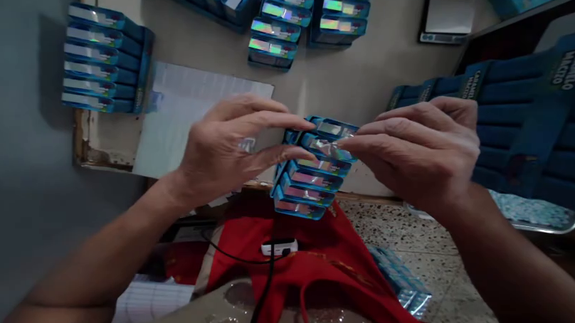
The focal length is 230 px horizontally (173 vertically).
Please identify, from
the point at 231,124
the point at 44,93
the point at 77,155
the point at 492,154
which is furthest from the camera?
the point at 77,155

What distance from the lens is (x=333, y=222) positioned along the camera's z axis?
568 mm

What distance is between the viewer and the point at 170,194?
19.6cm

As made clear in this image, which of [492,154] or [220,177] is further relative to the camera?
[492,154]

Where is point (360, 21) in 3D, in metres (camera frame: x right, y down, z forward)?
(0.125, -0.318, 0.380)

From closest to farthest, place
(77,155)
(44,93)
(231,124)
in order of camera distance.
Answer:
1. (231,124)
2. (44,93)
3. (77,155)

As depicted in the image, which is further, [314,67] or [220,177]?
[314,67]

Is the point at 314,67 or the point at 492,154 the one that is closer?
the point at 492,154

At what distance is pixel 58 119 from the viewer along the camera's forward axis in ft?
1.359

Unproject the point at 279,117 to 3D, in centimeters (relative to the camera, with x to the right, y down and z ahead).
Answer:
(-0.7, -4.4, 17.1)

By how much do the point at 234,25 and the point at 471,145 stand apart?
0.465 m

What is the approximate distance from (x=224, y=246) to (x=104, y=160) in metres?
0.372

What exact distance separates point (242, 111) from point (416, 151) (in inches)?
5.22

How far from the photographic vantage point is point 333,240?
1.701 feet

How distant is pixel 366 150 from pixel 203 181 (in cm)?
13.2

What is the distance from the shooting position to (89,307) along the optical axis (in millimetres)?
235

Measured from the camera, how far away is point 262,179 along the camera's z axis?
55.7 cm

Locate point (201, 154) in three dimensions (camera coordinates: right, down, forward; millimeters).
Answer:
(-65, -8, 168)

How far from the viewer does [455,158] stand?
0.517 feet

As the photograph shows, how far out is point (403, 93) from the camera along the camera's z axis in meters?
0.489

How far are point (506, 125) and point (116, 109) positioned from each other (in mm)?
573

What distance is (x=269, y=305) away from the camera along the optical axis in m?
0.201

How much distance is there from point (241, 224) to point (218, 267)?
0.168 m
